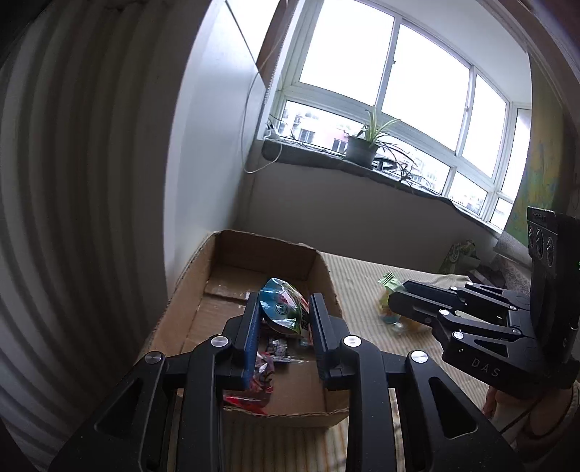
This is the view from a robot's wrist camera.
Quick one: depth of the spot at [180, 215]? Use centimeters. 26.6 centimeters.
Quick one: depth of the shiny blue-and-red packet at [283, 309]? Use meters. 0.107 meters.
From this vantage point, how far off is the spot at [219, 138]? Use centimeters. 35.3 centimeters.
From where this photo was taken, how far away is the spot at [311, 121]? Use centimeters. 141.5 centimeters.
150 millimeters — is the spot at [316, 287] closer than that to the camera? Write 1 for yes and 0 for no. 0
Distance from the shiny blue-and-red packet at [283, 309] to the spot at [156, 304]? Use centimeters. 23.3 centimeters.
